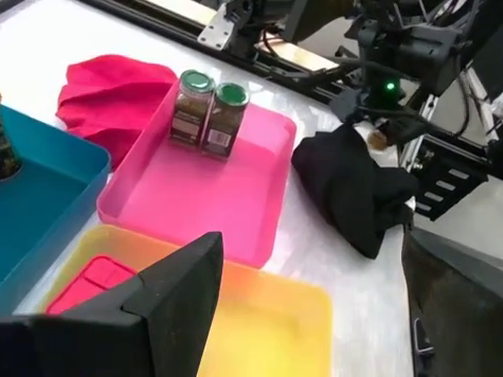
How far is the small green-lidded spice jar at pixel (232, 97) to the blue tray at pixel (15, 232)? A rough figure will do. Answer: roughly 282 millimeters
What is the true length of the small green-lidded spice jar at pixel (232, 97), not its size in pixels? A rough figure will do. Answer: roughly 105 millimeters
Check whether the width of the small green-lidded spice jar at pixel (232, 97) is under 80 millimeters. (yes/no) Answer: yes
